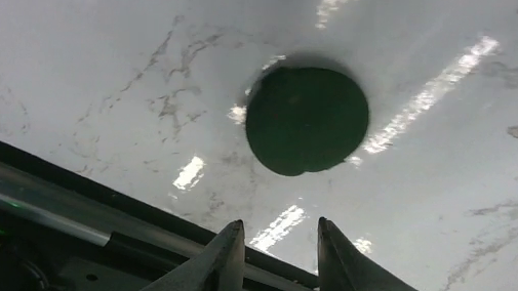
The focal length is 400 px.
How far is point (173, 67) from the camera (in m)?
0.154
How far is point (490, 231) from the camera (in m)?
0.234
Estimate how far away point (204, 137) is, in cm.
17.7
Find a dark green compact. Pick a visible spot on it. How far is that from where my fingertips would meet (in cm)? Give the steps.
Where the fingertips would meet: at (279, 231), depth ≈ 14.9 cm
Dark green compact: at (306, 113), depth ≈ 16.2 cm
Forward = object depth − fingertip depth = 16.2 − 14.9 = 1.3 cm
Right of the fingertips ≈ 1.1 cm
Down from the fingertips ≈ -4.6 cm
Distance = √(forward² + right² + down²) = √(1.3² + 1.1² + (-4.6)²) = 4.9 cm
